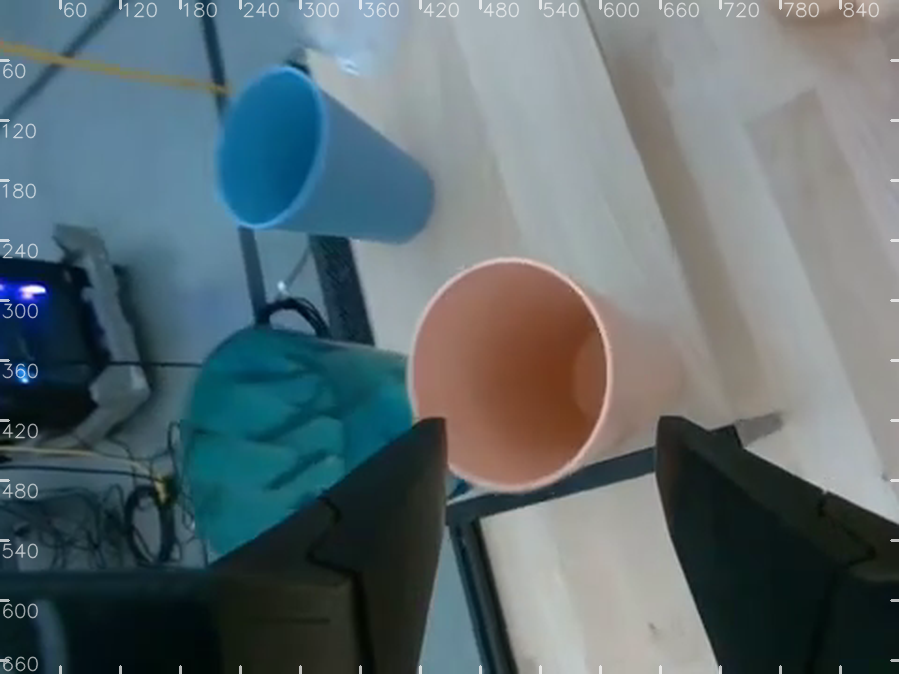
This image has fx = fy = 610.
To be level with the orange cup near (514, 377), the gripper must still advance 5.7 in.
